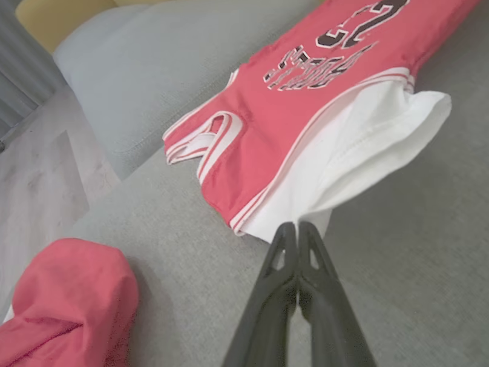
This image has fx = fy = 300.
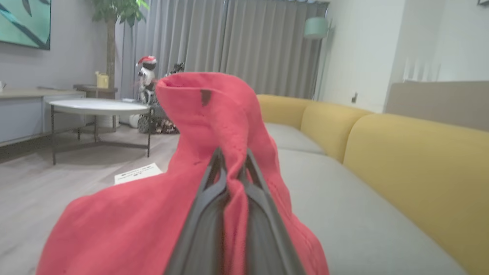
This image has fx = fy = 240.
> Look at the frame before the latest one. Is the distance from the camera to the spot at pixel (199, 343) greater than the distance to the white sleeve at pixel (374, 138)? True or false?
True
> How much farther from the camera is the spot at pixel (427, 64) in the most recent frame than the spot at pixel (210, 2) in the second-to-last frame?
76.8 cm
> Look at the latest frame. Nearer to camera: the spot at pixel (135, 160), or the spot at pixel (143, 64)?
The spot at pixel (135, 160)
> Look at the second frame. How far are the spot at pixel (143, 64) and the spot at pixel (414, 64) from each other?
About 314.1 cm
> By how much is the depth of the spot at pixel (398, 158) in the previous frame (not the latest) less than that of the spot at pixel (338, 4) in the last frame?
288.1 cm
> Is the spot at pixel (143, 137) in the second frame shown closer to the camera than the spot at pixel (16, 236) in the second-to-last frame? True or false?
False
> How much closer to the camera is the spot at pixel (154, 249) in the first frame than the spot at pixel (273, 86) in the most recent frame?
341.1 cm
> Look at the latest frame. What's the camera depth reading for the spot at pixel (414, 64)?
About 165.3 cm
